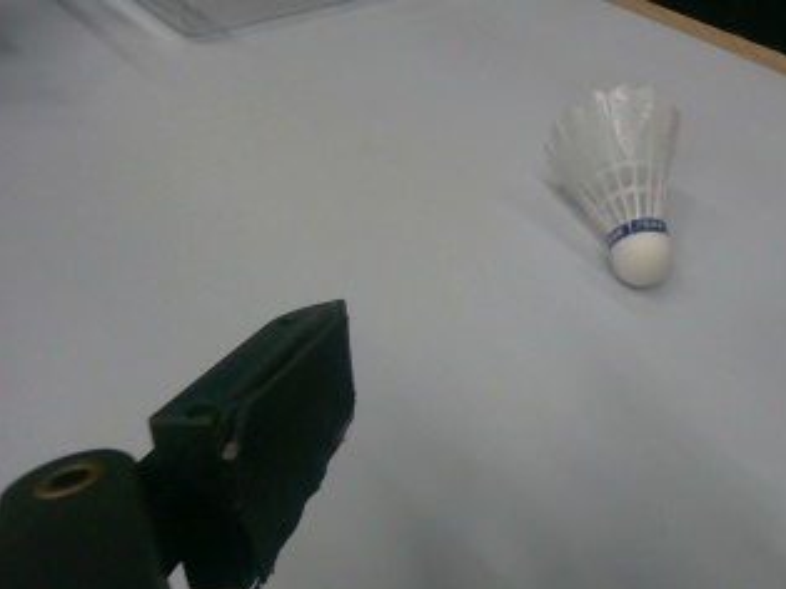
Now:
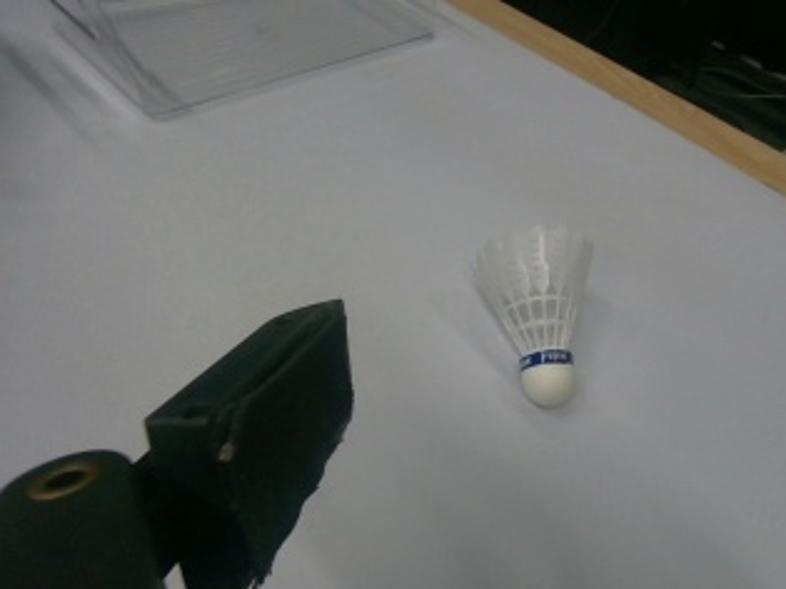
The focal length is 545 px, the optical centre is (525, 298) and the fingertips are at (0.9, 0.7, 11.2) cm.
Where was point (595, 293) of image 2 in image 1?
[678, 187]
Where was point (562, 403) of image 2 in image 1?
[656, 282]
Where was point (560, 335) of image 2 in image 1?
[653, 203]
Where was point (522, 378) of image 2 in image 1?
[611, 253]
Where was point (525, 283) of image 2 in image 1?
[611, 148]
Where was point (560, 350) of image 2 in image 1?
[654, 219]
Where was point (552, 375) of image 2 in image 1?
[648, 244]
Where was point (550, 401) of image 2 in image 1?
[643, 279]
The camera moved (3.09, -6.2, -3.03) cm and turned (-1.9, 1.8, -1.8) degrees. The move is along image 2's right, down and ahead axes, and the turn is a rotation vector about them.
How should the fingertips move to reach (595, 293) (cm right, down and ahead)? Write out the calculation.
Same point in image 1: (678, 187)
Lens distortion: small
With the camera's turn undone = (678, 187) rotated by (1.9, -1.8, 1.8) degrees = (664, 174)
Disparity in y = 174 − 293 = -119 px
Pixels from centre = 174 − 298 = -124 px
Depth = (focal length × move down − pixels from centre × move ahead) / disparity = (545 × (-6.2) − (-124) × (-3.03)) / (-119) = (-3379 − 375.72) / (-119) = -3754.72 / (-119) = 31.6 cm
Right of the camera = (x − centre x) × depth / focal length = (595 − 525) × 31.6 / 545 = 4.1 cm
Down from the camera = (y − centre y) × depth / focal length = (293 − 298) × 31.6 / 545 = -0.3 cm
Offset = (right, down, depth) − fingertips = (4.1, -0.3, 31.6) − (0.9, 0.7, 11.2) = (3.2, -1.0, 20.4) cm
Is that point where the fingertips would close? no
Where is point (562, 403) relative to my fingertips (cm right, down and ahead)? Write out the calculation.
Same point in image 1: (656, 282)
Lens distortion: small
With the camera's turn undone = (656, 282) rotated by (1.9, -1.8, 1.8) degrees = (639, 268)
Disparity in y = 268 − 403 = -135 px
Pixels from centre = 268 − 298 = -30 px
Depth = (focal length × move down − pixels from centre × move ahead) / disparity = (545 × (-6.2) − (-30) × (-3.03)) / (-135) = (-3379 − 90.9) / (-135) = -3469.9 / (-135) = 25.7 cm
Right of the camera = (x − centre x) × depth / focal length = (562 − 525) × 25.7 / 545 = 1.7 cm
Down from the camera = (y − centre y) × depth / focal length = (403 − 298) × 25.7 / 545 = 5.0 cm
Offset = (right, down, depth) − fingertips = (1.7, 5.0, 25.7) − (0.9, 0.7, 11.2) = (0.8, 4.3, 14.5) cm
Is that point where the fingertips would close? no
